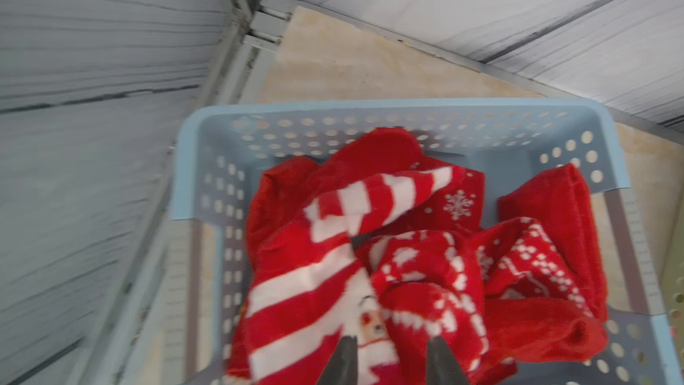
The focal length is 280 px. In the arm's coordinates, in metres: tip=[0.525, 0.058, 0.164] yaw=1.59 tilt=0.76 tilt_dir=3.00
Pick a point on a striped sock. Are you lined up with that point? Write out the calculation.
Striped sock: at (301, 301)
Spot straight below the gripper: (365, 314)
Gap right in the image: about -0.037 m
Gap up in the image: about 0.006 m
Image right, in the arm's axes = (cos(yaw), sin(yaw)) = (cos(1.59), sin(1.59)) = (-0.019, 1.000)
Image up, in the arm's axes = (-sin(yaw), cos(yaw)) = (-1.000, -0.019)
Move = gap right * image right + gap up * image up = -0.037 * (-0.019, 1.000) + 0.006 * (-1.000, -0.019) = (-0.005, -0.037) m
Goal = tip + move = (0.525, 0.058) + (-0.005, -0.037) = (0.520, 0.021) m
Distance to move = sqrt((-0.005)^2 + (-0.037)^2) = 0.037 m
Lined up (within 0.02 m)? 0.037 >= 0.02, so no
